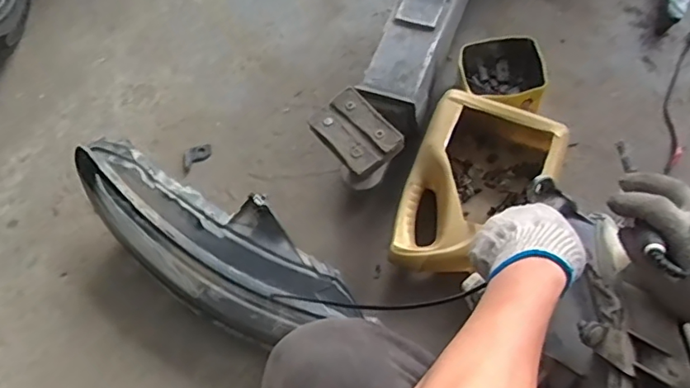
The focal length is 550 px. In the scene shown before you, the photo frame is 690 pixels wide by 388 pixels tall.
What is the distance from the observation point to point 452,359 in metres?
0.360

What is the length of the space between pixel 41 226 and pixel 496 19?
0.914 metres

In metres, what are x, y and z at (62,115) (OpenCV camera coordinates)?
(-0.544, -0.152, 1.056)

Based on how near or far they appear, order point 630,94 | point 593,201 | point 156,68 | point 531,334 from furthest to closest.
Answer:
1. point 156,68
2. point 630,94
3. point 593,201
4. point 531,334

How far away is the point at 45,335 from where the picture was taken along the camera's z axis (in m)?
0.864

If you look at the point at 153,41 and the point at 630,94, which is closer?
the point at 630,94

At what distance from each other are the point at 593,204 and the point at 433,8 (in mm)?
415

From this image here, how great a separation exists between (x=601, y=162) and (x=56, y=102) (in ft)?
3.322

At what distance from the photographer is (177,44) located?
113.0cm

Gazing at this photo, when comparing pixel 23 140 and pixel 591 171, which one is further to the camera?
pixel 23 140

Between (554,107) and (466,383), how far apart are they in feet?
2.558

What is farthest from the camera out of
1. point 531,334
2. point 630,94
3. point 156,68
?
point 156,68

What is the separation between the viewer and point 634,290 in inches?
20.82

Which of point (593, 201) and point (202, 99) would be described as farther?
point (202, 99)

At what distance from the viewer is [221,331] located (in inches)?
32.26

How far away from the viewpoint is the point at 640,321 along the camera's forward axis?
1.658 feet

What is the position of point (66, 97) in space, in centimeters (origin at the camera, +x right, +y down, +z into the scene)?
(-54.4, -18.9, 107.0)

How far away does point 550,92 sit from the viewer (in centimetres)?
97.6

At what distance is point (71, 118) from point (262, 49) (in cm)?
38.9

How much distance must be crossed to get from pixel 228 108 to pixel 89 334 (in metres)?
0.443

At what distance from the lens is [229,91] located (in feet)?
3.314

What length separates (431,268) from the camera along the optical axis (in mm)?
799

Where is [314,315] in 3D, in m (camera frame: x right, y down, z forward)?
(-0.039, 0.159, 0.716)
